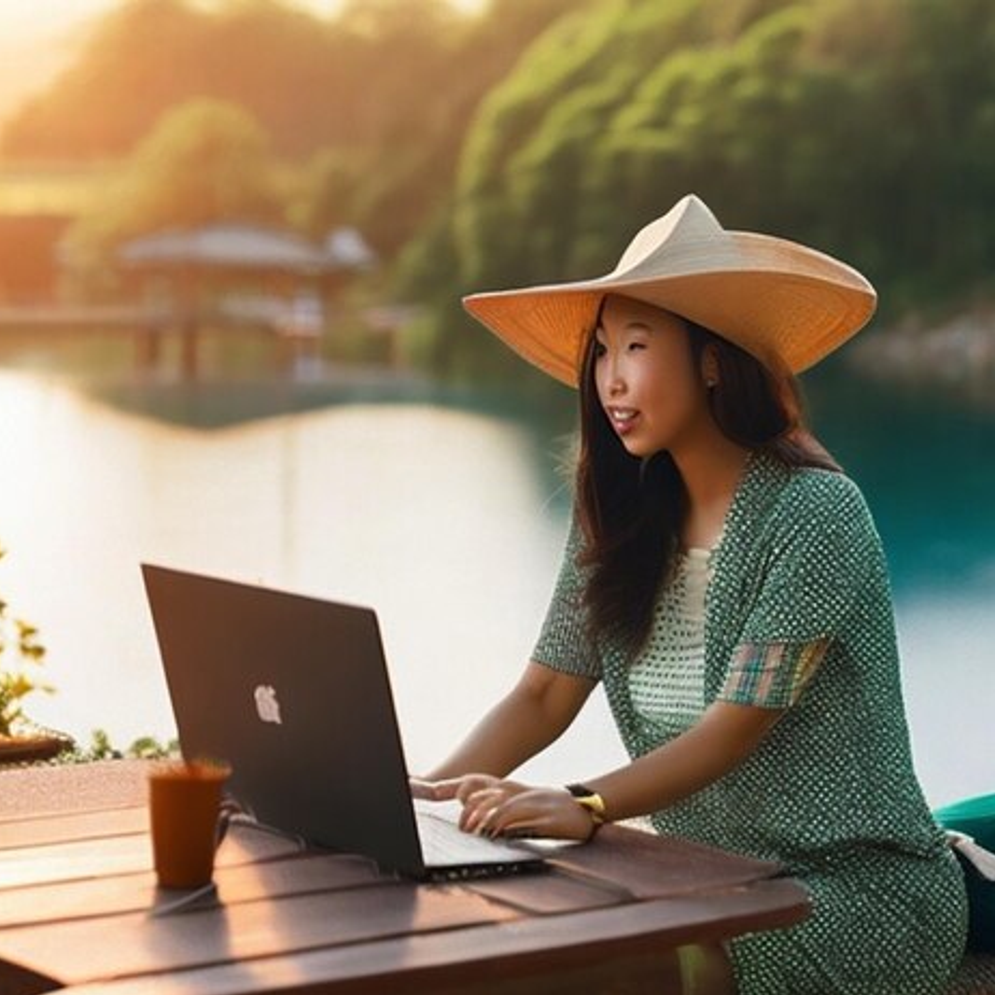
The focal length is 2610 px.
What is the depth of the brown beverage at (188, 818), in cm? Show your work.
Edge pixels: (188, 760), (188, 892)
True span ≈ 10.2 cm
Span in pixels = 892 - 760 = 132 px
Distance = focal length × true span / span in pixels = 2610 × 10.2 / 132 = 201.7 cm
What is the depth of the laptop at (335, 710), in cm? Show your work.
Edge pixels: (142, 564), (541, 862)
True span ≈ 41.2 cm
Span in pixels = √((541 - 142)² + (862 - 564)²) = 498 px
Distance = focal length × true span / span in pixels = 2610 × 41.2 / 498 = 215.9 cm
